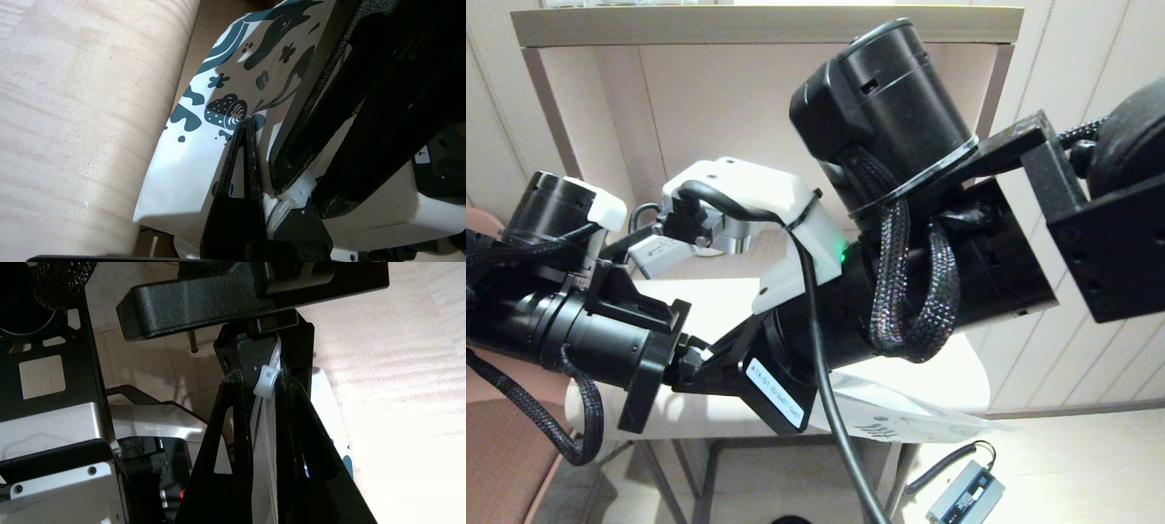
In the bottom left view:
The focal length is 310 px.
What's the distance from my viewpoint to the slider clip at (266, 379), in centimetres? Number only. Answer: 13.1
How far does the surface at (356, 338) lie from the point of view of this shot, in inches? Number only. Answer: 10.3
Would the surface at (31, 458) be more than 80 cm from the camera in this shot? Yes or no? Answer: No
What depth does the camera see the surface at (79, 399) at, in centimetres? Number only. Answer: 44.6
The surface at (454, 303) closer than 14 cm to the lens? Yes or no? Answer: No
